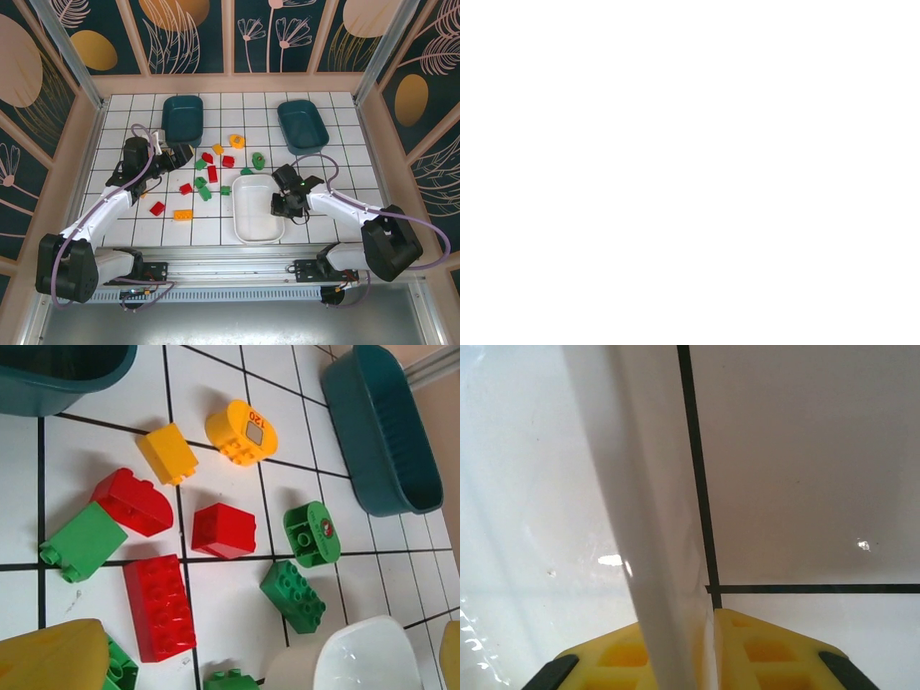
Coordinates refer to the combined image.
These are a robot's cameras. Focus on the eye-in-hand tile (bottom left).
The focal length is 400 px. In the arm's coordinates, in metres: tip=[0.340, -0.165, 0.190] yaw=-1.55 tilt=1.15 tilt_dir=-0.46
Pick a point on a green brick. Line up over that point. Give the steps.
Green brick: at (291, 594)
Spot straight below the gripper: (21, 670)
Gap right in the image ≈ 0.188 m
Gap up in the image ≈ 0.069 m
Image right, in the arm's axes = (cos(yaw), sin(yaw)) = (cos(-1.55), sin(-1.55)) = (0.021, -1.000)
Image up, in the arm's axes = (-sin(yaw), cos(yaw)) = (1.000, 0.021)
Move = gap right × image right + gap up × image up = 0.188 × (0.021, -1.000) + 0.069 × (1.000, 0.021) = (0.073, -0.187) m
Target = tip + move = (0.340, -0.165) + (0.073, -0.187) = (0.413, -0.352) m
Distance to move = √(0.073² + (-0.187)²) = 0.201 m
Lined up before moving (within 0.02 m)? 0.201 ≥ 0.02, so no
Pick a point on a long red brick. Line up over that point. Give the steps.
Long red brick: at (159, 606)
Spot straight below the gripper: (21, 670)
Gap right in the image ≈ 0.065 m
Gap up in the image ≈ 0.041 m
Image right, in the arm's axes = (cos(yaw), sin(yaw)) = (cos(-1.55), sin(-1.55)) = (0.021, -1.000)
Image up, in the arm's axes = (-sin(yaw), cos(yaw)) = (1.000, 0.021)
Move = gap right × image right + gap up × image up = 0.065 × (0.021, -1.000) + 0.041 × (1.000, 0.021) = (0.042, -0.064) m
Target = tip + move = (0.340, -0.165) + (0.042, -0.064) = (0.382, -0.229) m
Distance to move = √(0.042² + (-0.064)²) = 0.077 m
Lined up before moving (within 0.02 m)? 0.077 ≥ 0.02, so no
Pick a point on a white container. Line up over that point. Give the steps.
White container: at (369, 683)
Spot straight below the gripper: (21, 670)
Gap right in the image ≈ 0.306 m
Gap up in the image ≈ 0.003 m
Image right, in the arm's axes = (cos(yaw), sin(yaw)) = (cos(-1.55), sin(-1.55)) = (0.021, -1.000)
Image up, in the arm's axes = (-sin(yaw), cos(yaw)) = (1.000, 0.021)
Move = gap right × image right + gap up × image up = 0.306 × (0.021, -1.000) + 0.003 × (1.000, 0.021) = (0.009, -0.306) m
Target = tip + move = (0.340, -0.165) + (0.009, -0.306) = (0.349, -0.471) m
Distance to move = √(0.009² + (-0.306)²) = 0.306 m
Lined up before moving (within 0.02 m)? 0.306 ≥ 0.02, so no
